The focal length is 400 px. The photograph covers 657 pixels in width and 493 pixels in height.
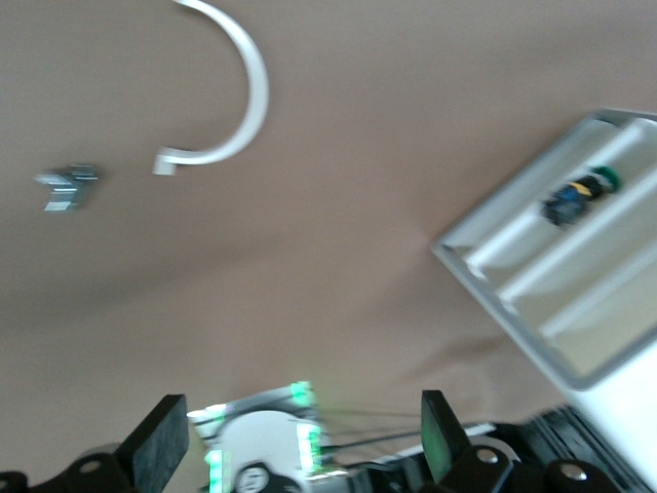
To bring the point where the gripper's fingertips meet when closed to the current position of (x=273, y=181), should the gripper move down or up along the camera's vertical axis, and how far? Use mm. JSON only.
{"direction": "up", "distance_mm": 146}

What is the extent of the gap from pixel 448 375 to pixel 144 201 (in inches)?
21.71

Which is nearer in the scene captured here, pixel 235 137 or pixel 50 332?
pixel 235 137

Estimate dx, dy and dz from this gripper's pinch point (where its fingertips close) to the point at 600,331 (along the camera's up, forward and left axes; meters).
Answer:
(-0.013, 0.204, -0.261)

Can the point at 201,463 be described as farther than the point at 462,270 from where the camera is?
Yes

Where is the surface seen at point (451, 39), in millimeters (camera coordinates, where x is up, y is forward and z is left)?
(237, 443, -134)

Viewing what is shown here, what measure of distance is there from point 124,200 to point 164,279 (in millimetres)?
112

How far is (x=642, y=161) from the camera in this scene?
1.420ft

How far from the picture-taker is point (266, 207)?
1.618 feet

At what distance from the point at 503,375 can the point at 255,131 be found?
600 mm

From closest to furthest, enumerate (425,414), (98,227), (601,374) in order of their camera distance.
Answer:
(425,414) → (601,374) → (98,227)

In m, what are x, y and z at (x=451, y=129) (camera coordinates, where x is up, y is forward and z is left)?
(0.150, 0.491, -0.148)

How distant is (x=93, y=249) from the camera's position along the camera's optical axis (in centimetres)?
47.6

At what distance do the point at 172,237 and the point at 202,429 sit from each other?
343 mm

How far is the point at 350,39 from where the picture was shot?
42.5 centimetres

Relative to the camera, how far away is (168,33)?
39.2 centimetres

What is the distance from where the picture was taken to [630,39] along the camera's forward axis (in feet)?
1.575

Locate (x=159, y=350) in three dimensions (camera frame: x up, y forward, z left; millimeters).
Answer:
(-140, 558, 242)

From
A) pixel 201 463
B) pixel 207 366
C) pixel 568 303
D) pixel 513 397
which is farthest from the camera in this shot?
pixel 513 397

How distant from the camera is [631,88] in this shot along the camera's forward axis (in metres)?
0.510

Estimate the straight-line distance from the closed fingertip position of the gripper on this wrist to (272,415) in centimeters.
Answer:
53.3

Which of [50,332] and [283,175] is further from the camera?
[50,332]

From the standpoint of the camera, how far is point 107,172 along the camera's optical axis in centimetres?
43.9

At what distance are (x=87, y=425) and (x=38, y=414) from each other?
6.7 cm

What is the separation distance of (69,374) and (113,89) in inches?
15.43

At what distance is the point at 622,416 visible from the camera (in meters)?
0.363

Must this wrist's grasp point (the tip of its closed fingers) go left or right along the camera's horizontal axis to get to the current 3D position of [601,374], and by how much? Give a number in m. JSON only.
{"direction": "right", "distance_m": 0.247}
